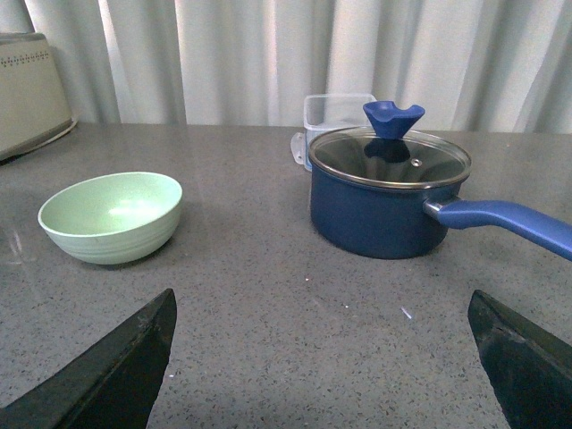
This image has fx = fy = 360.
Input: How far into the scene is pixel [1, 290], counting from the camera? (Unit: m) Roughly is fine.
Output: 0.33 m
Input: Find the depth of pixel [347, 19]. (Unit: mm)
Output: 645 mm
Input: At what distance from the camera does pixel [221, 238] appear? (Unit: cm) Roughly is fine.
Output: 40 cm
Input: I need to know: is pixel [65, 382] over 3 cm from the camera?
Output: yes
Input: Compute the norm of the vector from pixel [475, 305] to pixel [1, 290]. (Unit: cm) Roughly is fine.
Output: 40 cm
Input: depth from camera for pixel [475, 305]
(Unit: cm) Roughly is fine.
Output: 10 cm
